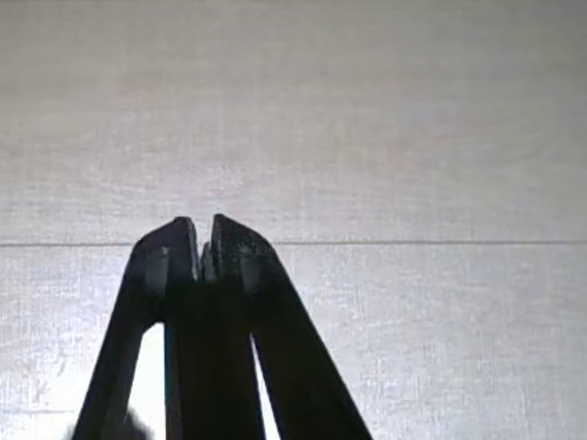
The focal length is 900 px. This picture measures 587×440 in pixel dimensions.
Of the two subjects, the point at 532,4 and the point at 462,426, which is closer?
the point at 462,426

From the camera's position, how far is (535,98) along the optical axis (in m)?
0.742

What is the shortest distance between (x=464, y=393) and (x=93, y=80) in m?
0.358

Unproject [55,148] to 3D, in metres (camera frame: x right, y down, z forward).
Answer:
(-0.178, -0.055, 0.664)

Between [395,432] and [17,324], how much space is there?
0.926 feet

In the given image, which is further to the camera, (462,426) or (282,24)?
(282,24)

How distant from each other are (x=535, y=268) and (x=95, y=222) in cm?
32.5

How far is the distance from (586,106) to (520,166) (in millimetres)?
72

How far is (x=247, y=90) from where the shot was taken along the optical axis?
0.702 metres

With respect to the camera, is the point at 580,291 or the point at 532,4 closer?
the point at 580,291

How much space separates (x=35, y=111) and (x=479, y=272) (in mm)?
352

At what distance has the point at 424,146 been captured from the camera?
0.717 metres

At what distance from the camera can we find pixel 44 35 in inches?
26.91

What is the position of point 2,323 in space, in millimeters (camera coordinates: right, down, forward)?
(-210, 74, 625)

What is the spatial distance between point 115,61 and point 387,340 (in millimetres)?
292

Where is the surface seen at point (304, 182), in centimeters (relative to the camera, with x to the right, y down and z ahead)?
(0.5, -2.8, 69.2)

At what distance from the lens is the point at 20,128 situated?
662mm

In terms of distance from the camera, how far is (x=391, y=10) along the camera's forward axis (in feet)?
2.425

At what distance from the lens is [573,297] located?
708 mm

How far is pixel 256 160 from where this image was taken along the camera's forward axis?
690 millimetres

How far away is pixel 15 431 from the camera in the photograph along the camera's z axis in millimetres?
609
